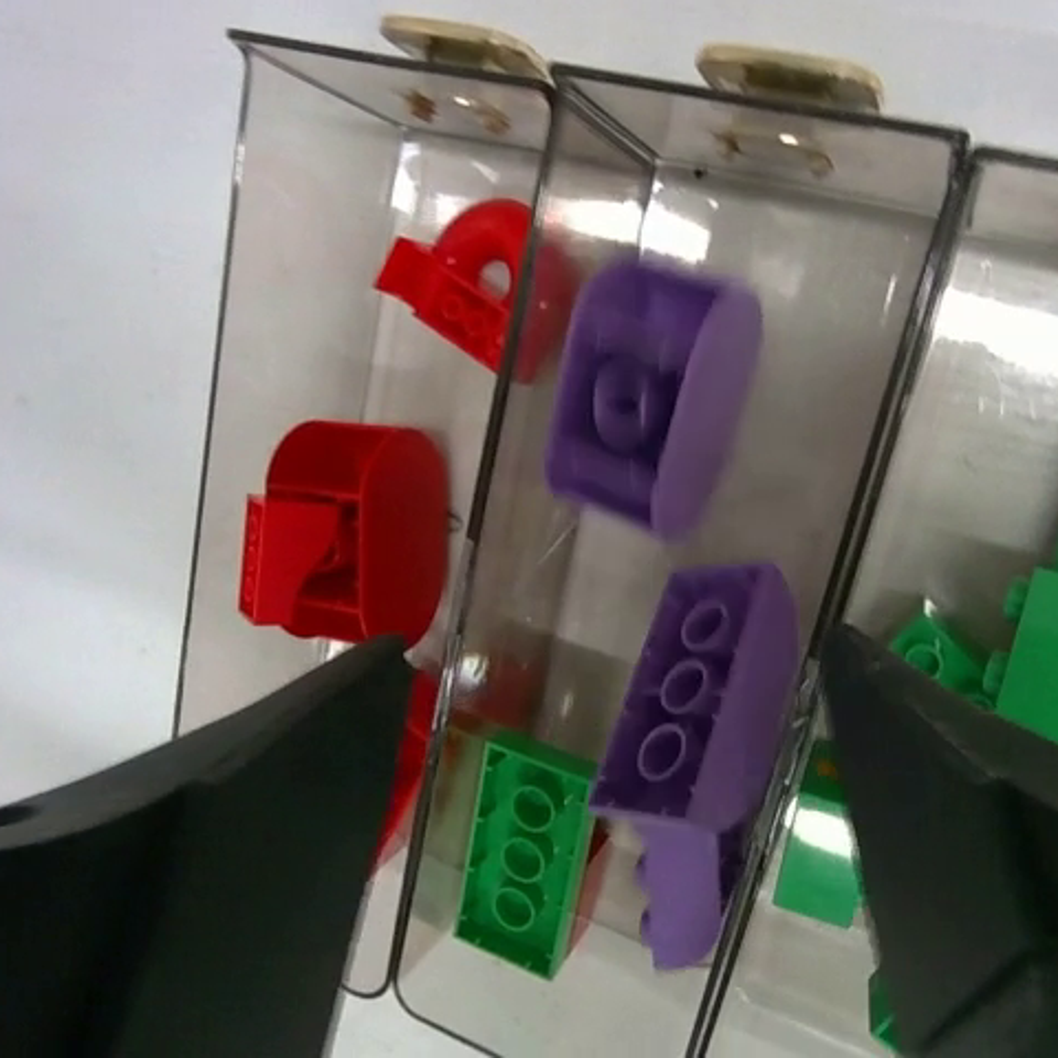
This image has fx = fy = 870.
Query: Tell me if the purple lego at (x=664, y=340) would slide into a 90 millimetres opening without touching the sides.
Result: Yes
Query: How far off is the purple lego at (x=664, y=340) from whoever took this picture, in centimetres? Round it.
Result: 19 centimetres
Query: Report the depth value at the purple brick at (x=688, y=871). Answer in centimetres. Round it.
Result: 21 centimetres
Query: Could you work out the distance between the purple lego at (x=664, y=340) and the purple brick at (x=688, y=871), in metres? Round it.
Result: 0.13 metres
